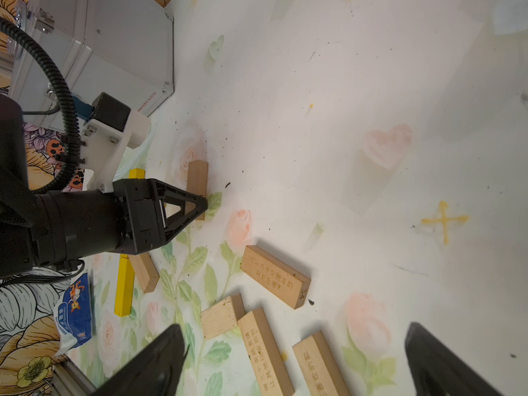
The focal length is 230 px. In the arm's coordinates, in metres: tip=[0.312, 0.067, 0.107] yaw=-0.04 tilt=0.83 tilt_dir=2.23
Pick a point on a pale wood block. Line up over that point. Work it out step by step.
Pale wood block: pixel (267, 270)
Spot straight below the gripper: (370, 288)
Offset right in the picture ≈ -0.095 m
Offset up in the picture ≈ 0.006 m
Picture right, in the arm's axes = (cos(yaw), sin(yaw)) = (cos(-0.04), sin(-0.04)) = (0.999, -0.040)
Picture up, in the arm's axes = (-sin(yaw), cos(yaw)) = (0.040, 0.999)
Move = offset right · picture right + offset up · picture up = -0.095 · (0.999, -0.040) + 0.006 · (0.040, 0.999) = (-0.095, 0.010) m
New position = tip + move = (0.312, 0.067) + (-0.095, 0.010) = (0.217, 0.077) m
Distance to move = √((-0.095)² + 0.010²) = 0.096 m
Lined up before moving (within 0.02 m)? 0.096 ≥ 0.02, so no
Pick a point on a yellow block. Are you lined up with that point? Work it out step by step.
Yellow block: pixel (125, 275)
Spot straight below the gripper: (370, 288)
Offset right in the picture ≈ -0.423 m
Offset up in the picture ≈ -0.030 m (measured parallel to the ground, though from here the point appears above the landing spot)
Picture right, in the arm's axes = (cos(yaw), sin(yaw)) = (cos(-0.04), sin(-0.04)) = (0.999, -0.040)
Picture up, in the arm's axes = (-sin(yaw), cos(yaw)) = (0.040, 0.999)
Move = offset right · picture right + offset up · picture up = -0.423 · (0.999, -0.040) + (-0.030) · (0.040, 0.999) = (-0.424, -0.013) m
New position = tip + move = (0.312, 0.067) + (-0.424, -0.013) = (-0.112, 0.054) m
Distance to move = √((-0.424)² + (-0.013)²) = 0.424 m
Lined up (within 0.02 m)? 0.424 ≥ 0.02, so no
